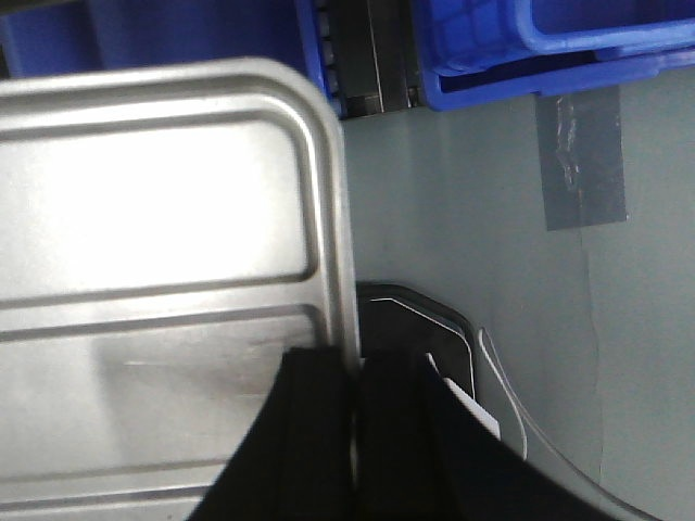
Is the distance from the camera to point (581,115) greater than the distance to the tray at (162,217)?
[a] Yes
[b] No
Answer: [a] Yes
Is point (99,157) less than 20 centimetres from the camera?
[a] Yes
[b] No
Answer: [a] Yes
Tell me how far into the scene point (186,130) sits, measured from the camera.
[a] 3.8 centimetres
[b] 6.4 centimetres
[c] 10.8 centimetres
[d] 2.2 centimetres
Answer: [c] 10.8 centimetres
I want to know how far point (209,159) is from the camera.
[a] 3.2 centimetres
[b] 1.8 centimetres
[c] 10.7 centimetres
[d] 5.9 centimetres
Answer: [c] 10.7 centimetres
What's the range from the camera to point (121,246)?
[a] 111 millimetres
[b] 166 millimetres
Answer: [a] 111 millimetres
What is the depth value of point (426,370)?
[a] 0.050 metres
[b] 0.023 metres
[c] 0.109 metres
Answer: [c] 0.109 metres
